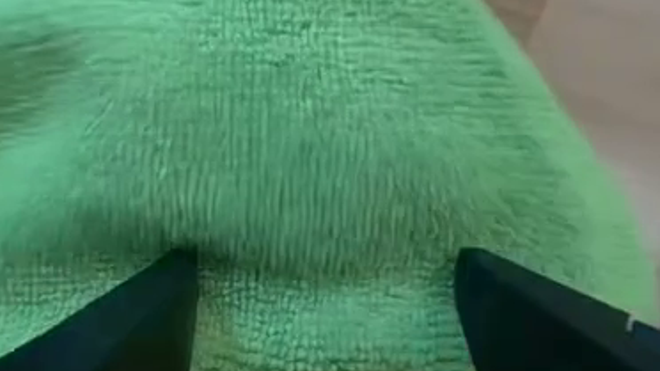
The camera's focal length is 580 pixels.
The in-plane displacement between the gripper axis and the green cloth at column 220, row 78 amounts to 2.2 cm to the left and 3.5 cm up.
Along the tool axis, the green cloth sits beyond the tool tip by 1.3 cm.
